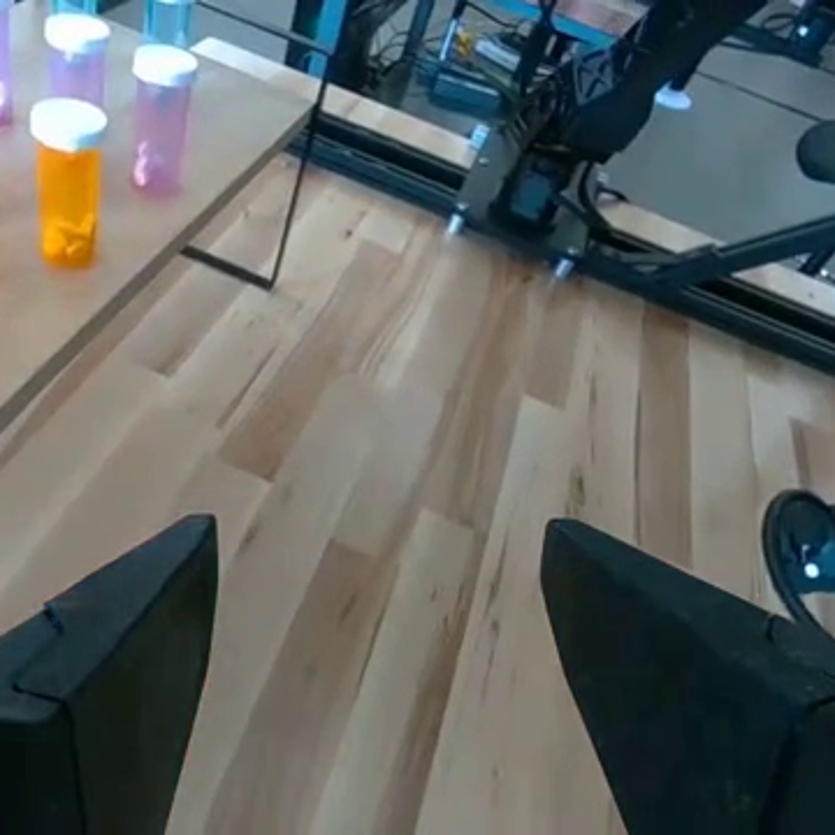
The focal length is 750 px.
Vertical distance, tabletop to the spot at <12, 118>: 148 millimeters.
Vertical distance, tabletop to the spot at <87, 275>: 147 millimeters.
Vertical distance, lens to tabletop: 348 millimeters.
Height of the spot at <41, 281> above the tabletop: 147 millimeters.
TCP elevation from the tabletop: 260 millimeters.
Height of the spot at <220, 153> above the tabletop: 146 millimeters.
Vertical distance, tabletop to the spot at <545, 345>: 0 millimeters.
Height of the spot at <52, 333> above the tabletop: 147 millimeters.
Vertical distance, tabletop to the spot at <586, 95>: 139 millimeters.
